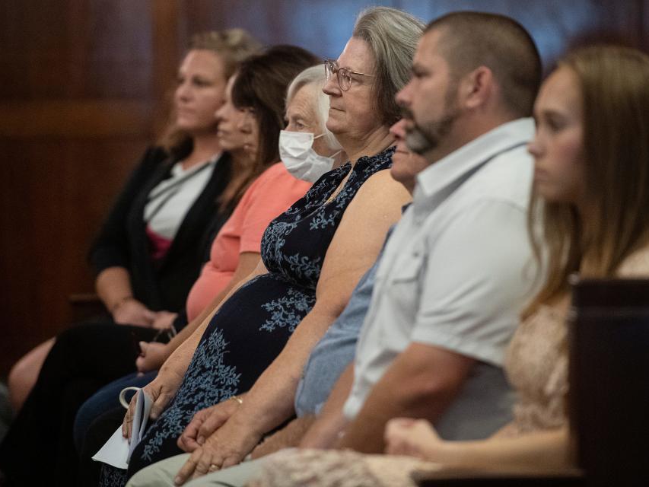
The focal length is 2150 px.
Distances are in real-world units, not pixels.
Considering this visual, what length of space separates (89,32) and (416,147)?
7.26 m

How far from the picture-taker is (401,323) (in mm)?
3607

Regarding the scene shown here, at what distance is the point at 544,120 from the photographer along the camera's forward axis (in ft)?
10.6

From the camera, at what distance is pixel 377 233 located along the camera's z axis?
4.55m

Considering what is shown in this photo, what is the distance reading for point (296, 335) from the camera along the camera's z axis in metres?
4.69

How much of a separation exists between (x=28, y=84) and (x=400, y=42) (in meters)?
6.13

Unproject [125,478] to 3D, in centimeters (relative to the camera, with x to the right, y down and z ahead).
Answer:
(-48, 56, 516)

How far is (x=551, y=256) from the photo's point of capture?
3271 mm

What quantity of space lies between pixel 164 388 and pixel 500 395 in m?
2.17

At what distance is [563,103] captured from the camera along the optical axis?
3.17 metres

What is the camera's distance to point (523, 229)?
11.1ft

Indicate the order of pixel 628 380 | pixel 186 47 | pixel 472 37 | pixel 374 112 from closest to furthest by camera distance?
pixel 628 380, pixel 472 37, pixel 374 112, pixel 186 47

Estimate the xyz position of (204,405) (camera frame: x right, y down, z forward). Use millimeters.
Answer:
(-281, 378, 5030)

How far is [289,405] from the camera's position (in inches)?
181

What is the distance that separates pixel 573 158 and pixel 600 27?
6475 mm

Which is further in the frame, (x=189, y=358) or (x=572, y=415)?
(x=189, y=358)

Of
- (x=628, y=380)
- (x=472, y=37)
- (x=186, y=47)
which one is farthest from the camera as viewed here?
(x=186, y=47)

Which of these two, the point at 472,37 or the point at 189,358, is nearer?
the point at 472,37

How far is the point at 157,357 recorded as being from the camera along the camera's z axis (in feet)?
20.7

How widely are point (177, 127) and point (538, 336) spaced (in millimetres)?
5542

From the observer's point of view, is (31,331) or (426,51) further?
(31,331)

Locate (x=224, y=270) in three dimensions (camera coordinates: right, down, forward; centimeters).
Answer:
(-31, 8, 665)

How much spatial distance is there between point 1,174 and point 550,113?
798 cm
